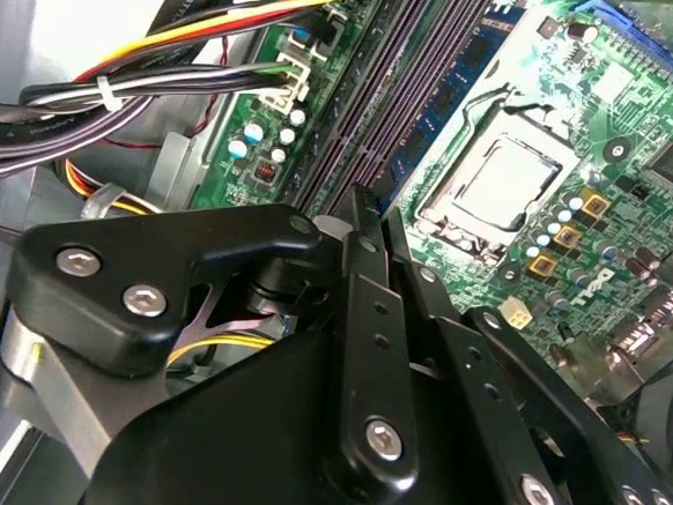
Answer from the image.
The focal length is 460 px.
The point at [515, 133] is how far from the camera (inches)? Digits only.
7.5
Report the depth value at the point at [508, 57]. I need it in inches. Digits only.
7.0
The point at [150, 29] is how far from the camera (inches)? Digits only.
4.9
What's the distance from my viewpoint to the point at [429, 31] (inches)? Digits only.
6.6
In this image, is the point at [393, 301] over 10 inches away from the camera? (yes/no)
No.
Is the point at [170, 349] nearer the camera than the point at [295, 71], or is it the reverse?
point at [170, 349]
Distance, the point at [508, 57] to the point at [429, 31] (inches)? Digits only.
1.4
